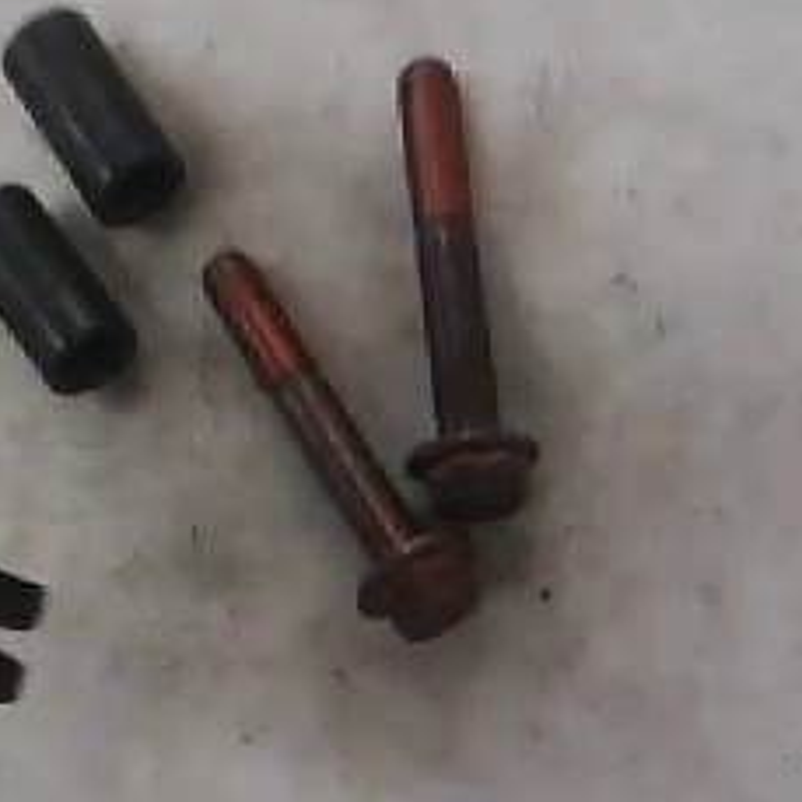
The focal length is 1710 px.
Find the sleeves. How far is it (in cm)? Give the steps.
Pixel: (43, 285)
Opposite edges: (2, 320), (83, 259)
Span in the image = sqrt((83 - 2)^2 + (320 - 259)^2) = 101 px
Real span: about 1.7 cm
Distance from the camera = focal length * real span / span in the image = 1710 * 1.7 / 101 = 28.8 cm
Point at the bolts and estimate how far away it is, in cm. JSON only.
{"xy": [330, 450], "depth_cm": 27.3}
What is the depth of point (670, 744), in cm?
25.8
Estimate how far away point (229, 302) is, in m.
0.285
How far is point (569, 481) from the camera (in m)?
0.267
